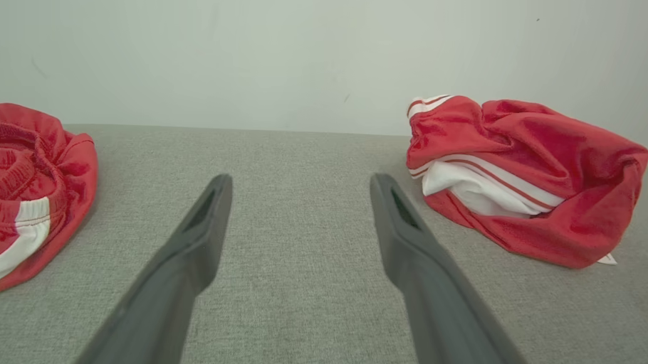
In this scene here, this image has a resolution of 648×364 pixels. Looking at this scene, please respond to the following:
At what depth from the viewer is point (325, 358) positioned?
0.201m

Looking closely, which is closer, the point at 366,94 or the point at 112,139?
the point at 112,139

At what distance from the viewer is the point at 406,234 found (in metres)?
0.082

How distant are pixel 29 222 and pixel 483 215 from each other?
340 millimetres

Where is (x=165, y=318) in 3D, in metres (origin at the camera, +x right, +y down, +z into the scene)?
(-0.030, 0.026, 0.065)

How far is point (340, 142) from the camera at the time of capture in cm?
45.3

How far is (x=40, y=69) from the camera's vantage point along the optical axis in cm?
55.2

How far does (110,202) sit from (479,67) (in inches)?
27.85

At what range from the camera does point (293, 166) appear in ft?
1.208

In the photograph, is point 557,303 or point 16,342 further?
point 557,303

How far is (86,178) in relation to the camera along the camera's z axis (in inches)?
10.34

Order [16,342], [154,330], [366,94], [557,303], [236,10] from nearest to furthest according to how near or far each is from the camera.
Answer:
[154,330] → [16,342] → [557,303] → [236,10] → [366,94]

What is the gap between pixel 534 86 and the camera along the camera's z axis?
766mm

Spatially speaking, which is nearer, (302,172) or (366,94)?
(302,172)

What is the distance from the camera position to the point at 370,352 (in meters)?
0.209

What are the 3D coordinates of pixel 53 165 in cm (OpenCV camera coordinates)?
(-22.9, -1.3, 27.6)

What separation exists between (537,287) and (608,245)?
6.0 centimetres

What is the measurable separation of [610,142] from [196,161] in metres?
0.352

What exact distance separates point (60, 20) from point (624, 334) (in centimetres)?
79.0

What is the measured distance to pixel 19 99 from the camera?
0.565 m

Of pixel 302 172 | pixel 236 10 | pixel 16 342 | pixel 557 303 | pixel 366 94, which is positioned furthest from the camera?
pixel 366 94

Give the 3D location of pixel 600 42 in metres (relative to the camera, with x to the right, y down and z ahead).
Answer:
(0.588, -0.297, 0.746)

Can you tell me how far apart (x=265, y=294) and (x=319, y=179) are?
14.7cm
